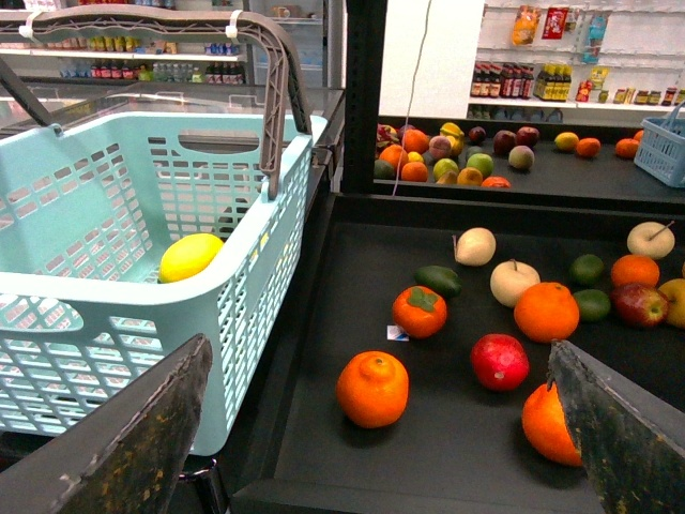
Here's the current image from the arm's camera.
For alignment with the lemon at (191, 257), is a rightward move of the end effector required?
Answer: No
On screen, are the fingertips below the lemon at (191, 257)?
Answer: Yes
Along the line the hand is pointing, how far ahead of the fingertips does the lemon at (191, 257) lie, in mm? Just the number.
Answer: 336
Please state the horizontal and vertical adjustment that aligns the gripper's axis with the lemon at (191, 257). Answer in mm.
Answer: left: 176, down: 165
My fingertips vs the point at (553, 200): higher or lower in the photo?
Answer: Lower
